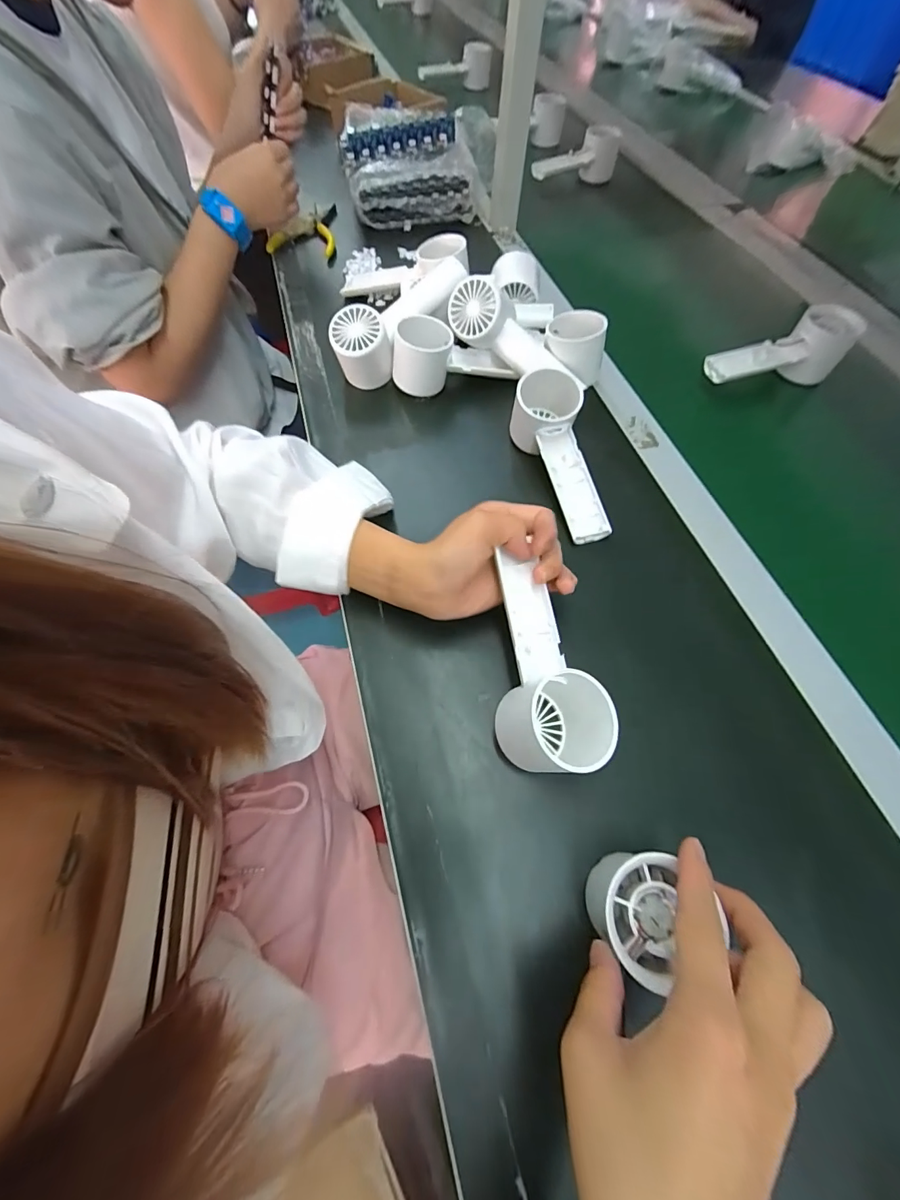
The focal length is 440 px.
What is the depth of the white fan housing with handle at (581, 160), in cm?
70.9
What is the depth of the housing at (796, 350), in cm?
46.1
